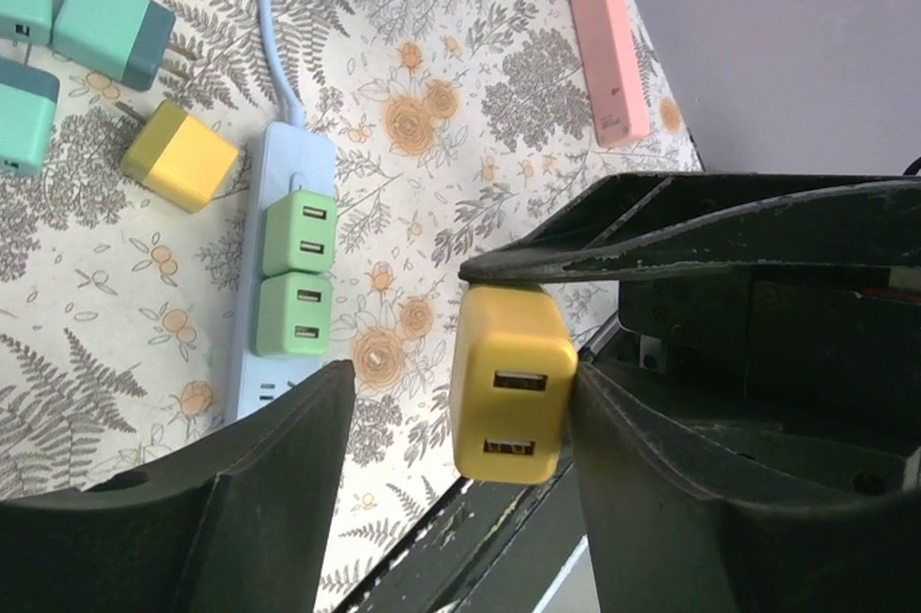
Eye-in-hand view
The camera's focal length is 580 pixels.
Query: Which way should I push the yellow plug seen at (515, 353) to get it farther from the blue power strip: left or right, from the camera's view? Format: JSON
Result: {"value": "right"}
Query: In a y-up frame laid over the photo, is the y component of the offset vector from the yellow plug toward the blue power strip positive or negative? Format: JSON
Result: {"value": "positive"}
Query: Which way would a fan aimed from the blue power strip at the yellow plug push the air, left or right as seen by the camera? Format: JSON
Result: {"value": "right"}
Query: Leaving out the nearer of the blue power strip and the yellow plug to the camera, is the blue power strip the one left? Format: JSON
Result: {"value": "yes"}
